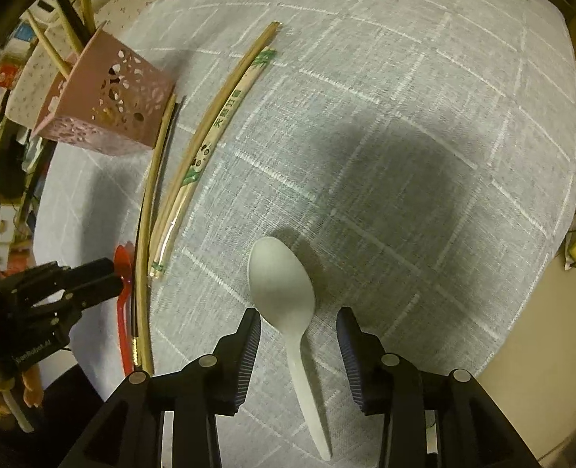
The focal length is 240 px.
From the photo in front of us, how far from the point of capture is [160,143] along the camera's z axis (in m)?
0.17

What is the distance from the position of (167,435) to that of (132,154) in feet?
0.93

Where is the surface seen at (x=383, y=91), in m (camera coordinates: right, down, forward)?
(0.057, -0.090, 0.124)

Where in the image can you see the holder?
[112, 101]

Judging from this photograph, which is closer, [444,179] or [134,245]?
[444,179]

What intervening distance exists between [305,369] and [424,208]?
4.55 inches

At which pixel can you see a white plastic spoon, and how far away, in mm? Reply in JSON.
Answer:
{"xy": [288, 311], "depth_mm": 124}

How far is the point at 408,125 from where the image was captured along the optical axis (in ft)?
0.39

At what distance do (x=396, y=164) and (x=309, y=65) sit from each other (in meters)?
0.09

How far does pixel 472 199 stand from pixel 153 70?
0.810 feet

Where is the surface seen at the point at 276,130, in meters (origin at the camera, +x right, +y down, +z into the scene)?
(-0.008, -0.064, 0.142)

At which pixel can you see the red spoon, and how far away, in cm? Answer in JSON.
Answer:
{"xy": [122, 291], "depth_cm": 16.7}

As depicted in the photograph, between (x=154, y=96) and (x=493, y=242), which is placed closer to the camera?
(x=493, y=242)

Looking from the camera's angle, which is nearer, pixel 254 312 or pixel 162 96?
pixel 254 312

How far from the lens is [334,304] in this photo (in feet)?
0.42

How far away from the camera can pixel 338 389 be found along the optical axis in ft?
0.41

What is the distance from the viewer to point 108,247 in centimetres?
18.9

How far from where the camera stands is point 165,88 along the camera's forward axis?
166 mm

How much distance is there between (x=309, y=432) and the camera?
126 millimetres

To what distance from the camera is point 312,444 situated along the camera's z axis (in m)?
0.12
